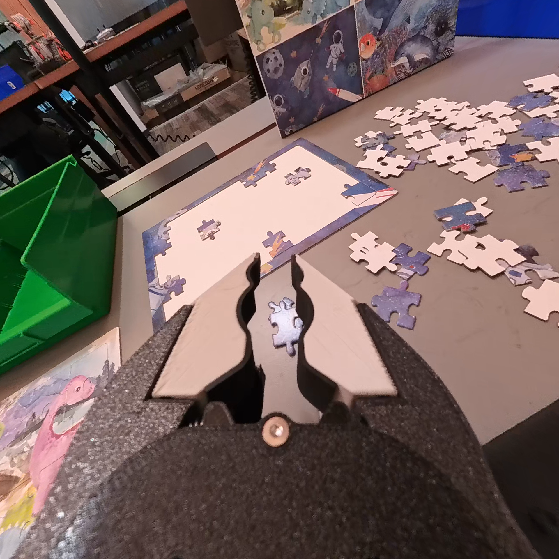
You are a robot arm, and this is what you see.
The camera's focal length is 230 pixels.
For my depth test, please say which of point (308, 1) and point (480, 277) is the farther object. point (308, 1)
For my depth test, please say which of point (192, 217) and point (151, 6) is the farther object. point (151, 6)
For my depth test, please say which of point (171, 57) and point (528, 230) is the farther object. point (171, 57)
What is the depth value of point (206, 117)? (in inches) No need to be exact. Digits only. 109
